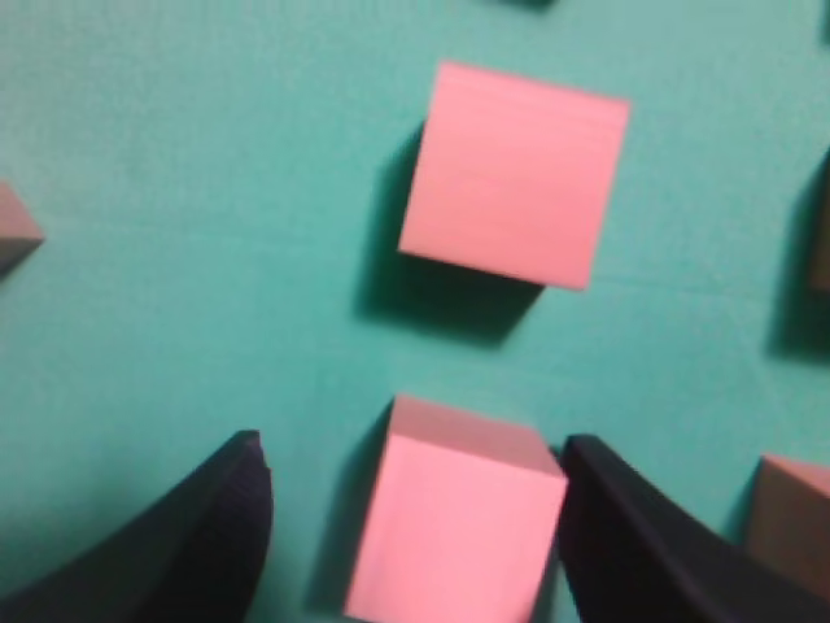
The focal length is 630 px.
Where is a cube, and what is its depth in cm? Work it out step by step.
Position in the image: (468, 496)
Edges: (371, 504), (549, 547)
Apparent size = √((549 − 371)² + (547 − 504)²) = 183 px
Actual size ≈ 3.0 cm
Depth = focal length × actual size ÷ apparent size = 630 × 3.0 ÷ 183 = 10.3 cm
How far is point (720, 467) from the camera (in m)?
0.133
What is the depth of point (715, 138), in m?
0.130
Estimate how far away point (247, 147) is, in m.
0.132
